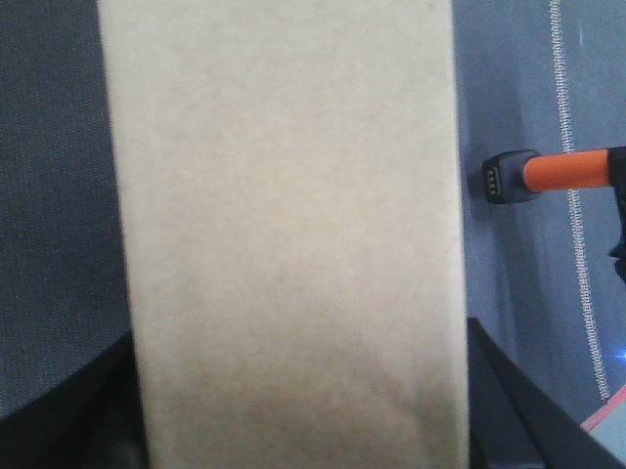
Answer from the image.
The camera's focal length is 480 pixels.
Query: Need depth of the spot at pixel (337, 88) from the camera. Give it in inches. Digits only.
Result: 2.8
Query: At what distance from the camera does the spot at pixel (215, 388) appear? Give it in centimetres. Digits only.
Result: 7.4
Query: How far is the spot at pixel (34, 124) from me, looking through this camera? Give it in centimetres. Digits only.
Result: 23.4
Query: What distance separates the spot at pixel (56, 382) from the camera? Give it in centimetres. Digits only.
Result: 21.2
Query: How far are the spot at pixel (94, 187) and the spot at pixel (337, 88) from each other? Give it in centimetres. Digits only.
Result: 21.0
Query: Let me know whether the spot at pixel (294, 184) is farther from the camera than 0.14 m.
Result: no
